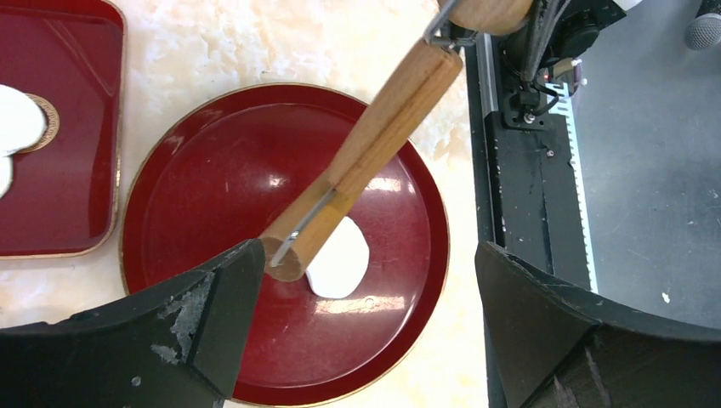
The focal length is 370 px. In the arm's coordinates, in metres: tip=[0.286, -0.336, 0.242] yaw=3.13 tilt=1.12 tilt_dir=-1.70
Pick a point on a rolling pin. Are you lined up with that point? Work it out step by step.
Rolling pin: pixel (293, 237)
Where the gripper would land if lowered vertically: (315, 276)
Gap right in the picture ≈ -0.027 m
Gap up in the picture ≈ 0.011 m
Picture right, in the arm's axes = (cos(yaw), sin(yaw)) = (cos(3.13), sin(3.13)) = (-1.000, 0.012)
Picture up, in the arm's axes = (-sin(yaw), cos(yaw)) = (-0.012, -1.000)
Move = gap right × picture right + gap up × picture up = -0.027 × (-1.000, 0.012) + 0.011 × (-0.012, -1.000) = (0.027, -0.011) m
New position = tip + move = (0.286, -0.336) + (0.027, -0.011) = (0.313, -0.347) m
Length of the move = √(0.027² + (-0.011)²) = 0.029 m
Lined up (within 0.02 m)? 0.029 ≥ 0.02, so no
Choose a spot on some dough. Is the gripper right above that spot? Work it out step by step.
Dough: pixel (337, 269)
Where the gripper would land if lowered vertically: (315, 276)
Gap right in the picture ≈ 0.022 m
Gap up in the picture ≈ 0.006 m
Picture right, in the arm's axes = (cos(yaw), sin(yaw)) = (cos(3.13), sin(3.13)) = (-1.000, 0.012)
Picture up, in the arm's axes = (-sin(yaw), cos(yaw)) = (-0.012, -1.000)
Move = gap right × picture right + gap up × picture up = 0.022 × (-1.000, 0.012) + 0.006 × (-0.012, -1.000) = (-0.022, -0.006) m
New position = tip + move = (0.286, -0.336) + (-0.022, -0.006) = (0.264, -0.342) m
Length of the move = √((-0.022)² + (-0.006)²) = 0.023 m
Lined up (within 0.02 m)? 0.023 ≥ 0.02, so no
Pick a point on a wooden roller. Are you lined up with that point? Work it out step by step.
Wooden roller: pixel (494, 17)
Where the gripper would land if lowered vertically: (315, 276)
Gap right in the picture ≈ 0.035 m
Gap up in the picture ≈ 0.078 m
Picture right, in the arm's axes = (cos(yaw), sin(yaw)) = (cos(3.13), sin(3.13)) = (-1.000, 0.012)
Picture up, in the arm's axes = (-sin(yaw), cos(yaw)) = (-0.012, -1.000)
Move = gap right × picture right + gap up × picture up = 0.035 × (-1.000, 0.012) + 0.078 × (-0.012, -1.000) = (-0.036, -0.078) m
New position = tip + move = (0.286, -0.336) + (-0.036, -0.078) = (0.250, -0.414) m
Length of the move = √((-0.036)² + (-0.078)²) = 0.086 m
Lined up (within 0.02 m)? 0.086 ≥ 0.02, so no
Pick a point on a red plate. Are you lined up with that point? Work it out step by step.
Red plate: pixel (244, 153)
Where the gripper would land if lowered vertically: (315, 276)
Gap right in the picture ≈ -0.073 m
Gap up in the picture ≈ 0.119 m
Picture right, in the arm's axes = (cos(yaw), sin(yaw)) = (cos(3.13), sin(3.13)) = (-1.000, 0.012)
Picture up, in the arm's axes = (-sin(yaw), cos(yaw)) = (-0.012, -1.000)
Move = gap right × picture right + gap up × picture up = -0.073 × (-1.000, 0.012) + 0.119 × (-0.012, -1.000) = (0.072, -0.120) m
New position = tip + move = (0.286, -0.336) + (0.072, -0.120) = (0.358, -0.456) m
Length of the move = √(0.072² + (-0.120)²) = 0.140 m
Lined up (within 0.02 m)? 0.140 ≥ 0.02, so no
